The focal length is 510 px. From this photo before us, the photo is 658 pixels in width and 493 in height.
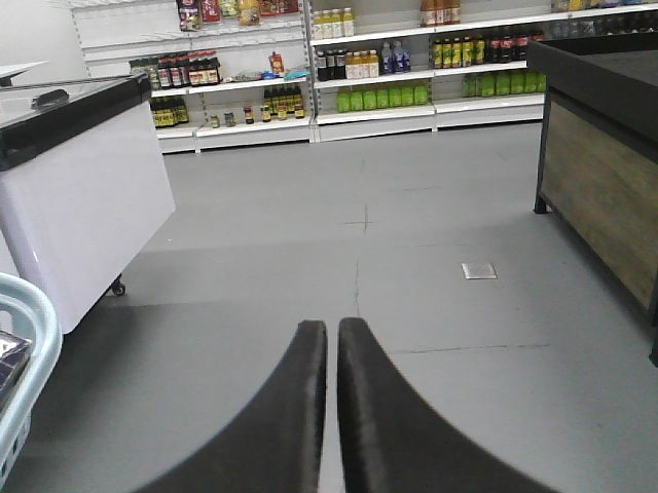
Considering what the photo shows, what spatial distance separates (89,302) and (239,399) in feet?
1.596

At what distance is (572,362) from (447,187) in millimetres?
1459

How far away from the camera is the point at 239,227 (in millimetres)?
2573

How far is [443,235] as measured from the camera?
2.252m

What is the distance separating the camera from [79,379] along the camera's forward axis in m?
1.610

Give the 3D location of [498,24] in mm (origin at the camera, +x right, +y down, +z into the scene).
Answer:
(1202, -1442, 3585)

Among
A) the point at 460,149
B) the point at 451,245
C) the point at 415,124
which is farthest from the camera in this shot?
the point at 415,124

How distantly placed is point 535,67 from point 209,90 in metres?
2.516

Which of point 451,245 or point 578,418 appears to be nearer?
point 578,418

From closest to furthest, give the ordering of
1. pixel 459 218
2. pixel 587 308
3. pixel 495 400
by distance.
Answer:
pixel 495 400
pixel 587 308
pixel 459 218

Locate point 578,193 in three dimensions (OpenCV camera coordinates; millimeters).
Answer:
(919, -132, 1866)

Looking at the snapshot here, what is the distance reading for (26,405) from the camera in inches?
12.23

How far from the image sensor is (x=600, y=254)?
1.704m

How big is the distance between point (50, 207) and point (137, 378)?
24.87 inches

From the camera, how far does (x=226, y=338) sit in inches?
67.91

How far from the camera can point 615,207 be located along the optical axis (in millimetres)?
1570

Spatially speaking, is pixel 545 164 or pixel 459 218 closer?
pixel 545 164

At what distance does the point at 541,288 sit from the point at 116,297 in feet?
5.308

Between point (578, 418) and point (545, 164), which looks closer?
point (578, 418)

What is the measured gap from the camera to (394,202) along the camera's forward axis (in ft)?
8.742

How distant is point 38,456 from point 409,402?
1.576 meters

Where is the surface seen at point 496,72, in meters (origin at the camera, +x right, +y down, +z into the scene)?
(1.273, -1.183, 3.838)

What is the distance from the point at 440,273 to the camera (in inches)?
77.19
